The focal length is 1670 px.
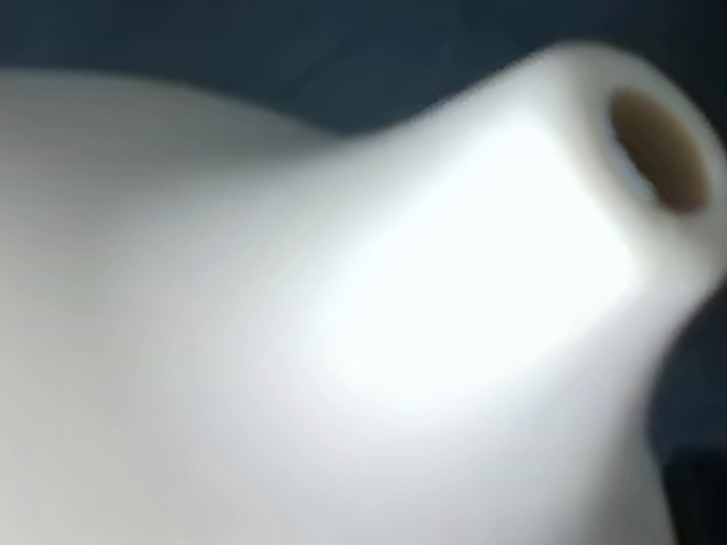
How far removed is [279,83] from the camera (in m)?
0.26

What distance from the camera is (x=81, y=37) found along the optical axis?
26.9 centimetres

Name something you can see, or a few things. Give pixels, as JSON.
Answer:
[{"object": "teapot", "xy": [130, 405]}, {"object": "spout", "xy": [648, 158]}]

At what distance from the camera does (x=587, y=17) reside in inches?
9.77

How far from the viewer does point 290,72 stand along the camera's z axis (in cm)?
26.2

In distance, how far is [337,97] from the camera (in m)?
0.26

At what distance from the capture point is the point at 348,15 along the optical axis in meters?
0.26
